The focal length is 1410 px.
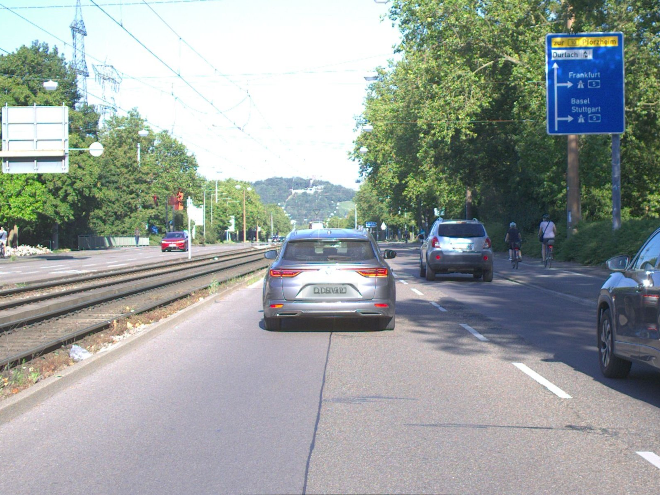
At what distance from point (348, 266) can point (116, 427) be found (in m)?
8.20

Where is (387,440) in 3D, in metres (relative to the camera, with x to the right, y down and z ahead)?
(0.41, 1.35, 9.94)

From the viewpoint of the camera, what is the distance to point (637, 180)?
2634 inches

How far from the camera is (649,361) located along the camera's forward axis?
12.8m

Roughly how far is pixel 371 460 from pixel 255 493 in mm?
1350

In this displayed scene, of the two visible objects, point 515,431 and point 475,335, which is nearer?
point 515,431

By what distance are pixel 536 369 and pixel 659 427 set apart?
4.11 m

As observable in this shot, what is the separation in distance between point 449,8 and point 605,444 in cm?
4729

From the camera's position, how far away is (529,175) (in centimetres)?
6788

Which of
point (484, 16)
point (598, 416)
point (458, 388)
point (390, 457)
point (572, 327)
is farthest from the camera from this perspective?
point (484, 16)

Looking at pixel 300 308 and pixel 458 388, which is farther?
pixel 300 308

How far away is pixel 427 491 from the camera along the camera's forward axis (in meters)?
8.11

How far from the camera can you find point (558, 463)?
29.7 feet

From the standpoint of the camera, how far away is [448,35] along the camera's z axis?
57.7 m

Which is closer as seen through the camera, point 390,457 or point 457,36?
point 390,457

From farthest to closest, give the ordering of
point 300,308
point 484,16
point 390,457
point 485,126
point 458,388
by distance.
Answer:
point 485,126, point 484,16, point 300,308, point 458,388, point 390,457

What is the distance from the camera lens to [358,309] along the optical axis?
18284mm

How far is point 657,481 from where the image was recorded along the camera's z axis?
27.9 ft

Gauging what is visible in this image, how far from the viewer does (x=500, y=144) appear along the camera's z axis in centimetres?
7138

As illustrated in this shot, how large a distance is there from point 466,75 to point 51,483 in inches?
2052

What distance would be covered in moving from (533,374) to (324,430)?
4.67 metres

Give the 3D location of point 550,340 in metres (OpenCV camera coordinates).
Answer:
(2.89, 1.22, 18.57)

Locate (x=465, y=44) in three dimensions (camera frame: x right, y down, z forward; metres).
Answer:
(5.60, -8.35, 58.41)
